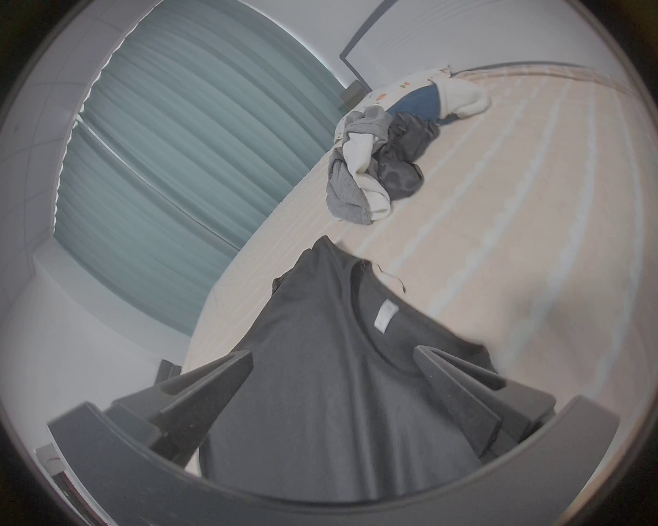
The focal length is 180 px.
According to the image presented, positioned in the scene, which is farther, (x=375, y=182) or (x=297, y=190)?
(x=297, y=190)

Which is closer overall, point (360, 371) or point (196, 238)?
point (360, 371)

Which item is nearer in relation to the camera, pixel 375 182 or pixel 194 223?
pixel 375 182

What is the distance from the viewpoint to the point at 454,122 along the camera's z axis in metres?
0.284

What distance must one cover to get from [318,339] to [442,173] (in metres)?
0.318

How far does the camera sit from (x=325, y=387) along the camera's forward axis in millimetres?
180

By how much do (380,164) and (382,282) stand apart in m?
0.201

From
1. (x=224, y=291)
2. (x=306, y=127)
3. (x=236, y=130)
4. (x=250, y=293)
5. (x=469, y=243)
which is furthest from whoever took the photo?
(x=306, y=127)

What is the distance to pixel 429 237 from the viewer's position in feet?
0.660

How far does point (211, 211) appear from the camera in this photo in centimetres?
133.8

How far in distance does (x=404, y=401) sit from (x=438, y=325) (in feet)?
0.241

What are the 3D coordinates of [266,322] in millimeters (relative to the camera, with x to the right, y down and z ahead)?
(-123, 117, 333)

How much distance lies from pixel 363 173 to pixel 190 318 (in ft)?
8.277

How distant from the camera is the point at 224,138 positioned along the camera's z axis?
3.555 ft

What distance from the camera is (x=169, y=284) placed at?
1.542 meters

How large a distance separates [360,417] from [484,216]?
24.5 cm

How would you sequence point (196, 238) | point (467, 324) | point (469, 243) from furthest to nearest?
point (196, 238)
point (469, 243)
point (467, 324)

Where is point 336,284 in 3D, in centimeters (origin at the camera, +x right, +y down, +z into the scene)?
(1.1, 2.8, 24.2)

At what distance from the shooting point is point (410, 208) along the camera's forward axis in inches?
9.91

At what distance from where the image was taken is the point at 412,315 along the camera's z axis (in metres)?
0.164

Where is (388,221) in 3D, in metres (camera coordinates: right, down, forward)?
(0.096, -0.067, 0.272)

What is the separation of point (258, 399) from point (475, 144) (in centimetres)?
56.2

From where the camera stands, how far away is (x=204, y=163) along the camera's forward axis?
112.4 centimetres
